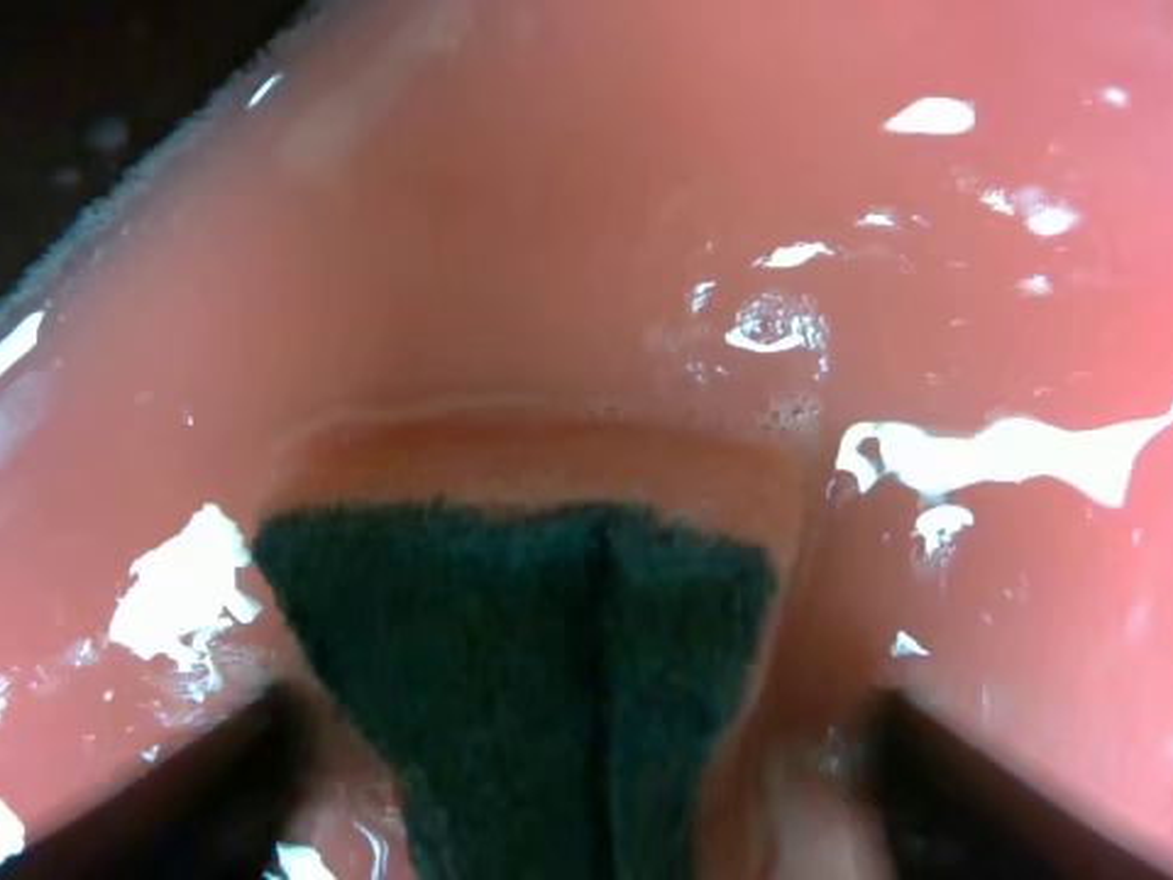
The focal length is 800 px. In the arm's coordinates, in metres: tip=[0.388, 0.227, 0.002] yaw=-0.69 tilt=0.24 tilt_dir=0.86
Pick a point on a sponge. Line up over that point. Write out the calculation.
Sponge: at (526, 570)
Going straight down, the gripper lands at: (577, 722)
Offset right in the image ≈ -0.005 m
Offset up in the image ≈ 0.026 m
Image right, in the arm's axes = (cos(yaw), sin(yaw)) = (cos(-0.69), sin(-0.69)) = (0.771, -0.637)
Image up, in the arm's axes = (-sin(yaw), cos(yaw)) = (0.637, 0.771)
Move = offset right * image right + offset up * image up = -0.005 * (0.771, -0.637) + 0.026 * (0.637, 0.771) = (0.013, 0.023) m
New position = tip + move = (0.388, 0.227) + (0.013, 0.023) = (0.401, 0.250) m
Distance to move = sqrt(0.013^2 + 0.023^2) = 0.026 m
Lined up before the move (within 0.02 m)? 0.026 >= 0.02, so no
